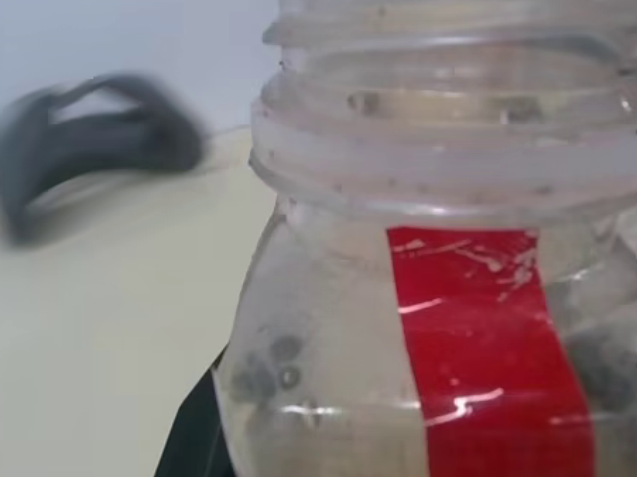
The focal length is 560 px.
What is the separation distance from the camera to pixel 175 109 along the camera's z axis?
1.541ft

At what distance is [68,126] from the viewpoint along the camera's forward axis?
1.252 feet

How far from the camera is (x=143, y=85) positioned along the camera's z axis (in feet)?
1.458

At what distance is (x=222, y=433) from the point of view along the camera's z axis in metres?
0.064

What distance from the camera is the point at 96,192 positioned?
0.472 m

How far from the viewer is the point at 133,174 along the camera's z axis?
503 mm

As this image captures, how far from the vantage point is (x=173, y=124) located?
47.5 centimetres
